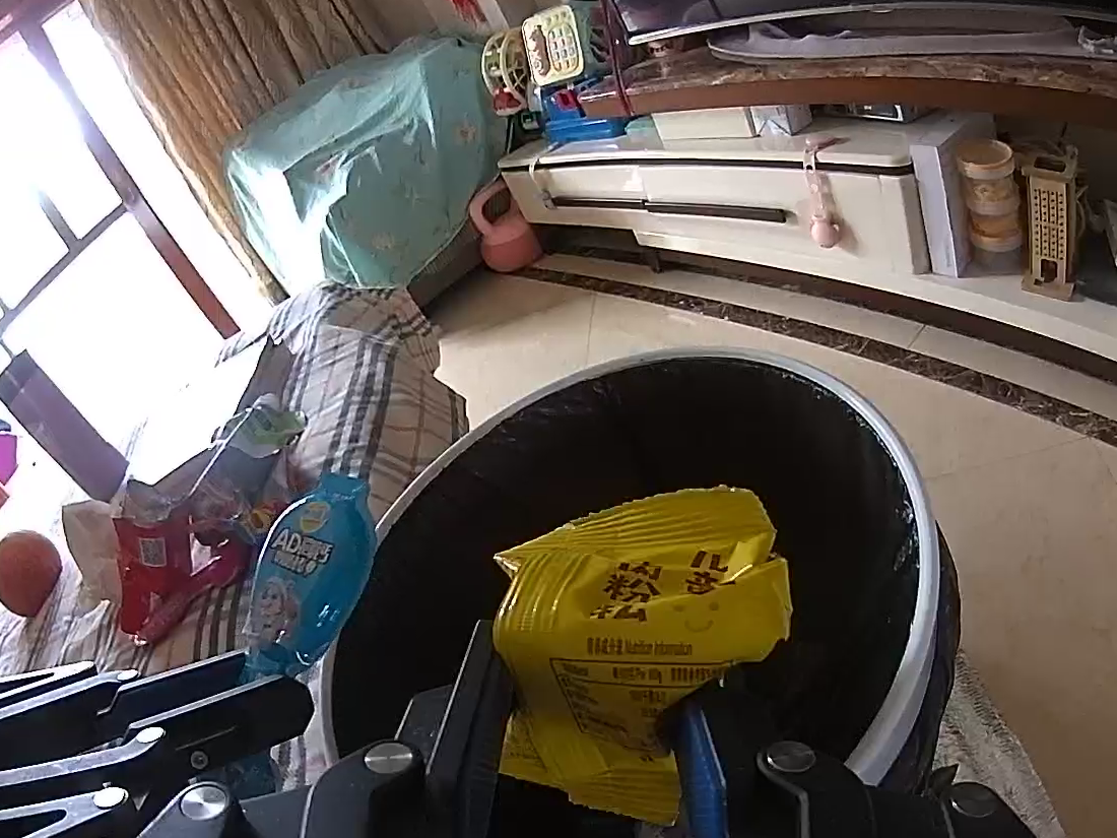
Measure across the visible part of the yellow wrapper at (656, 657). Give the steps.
Actual span: about 4.5 cm
Opposite edges: (505, 665), (770, 652)
Span in pixels = sqrt((770 - 505)^2 + (665 - 652)^2) = 265 px
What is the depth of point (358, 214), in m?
1.443
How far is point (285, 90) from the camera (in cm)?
185.2
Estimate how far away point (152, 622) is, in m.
0.285
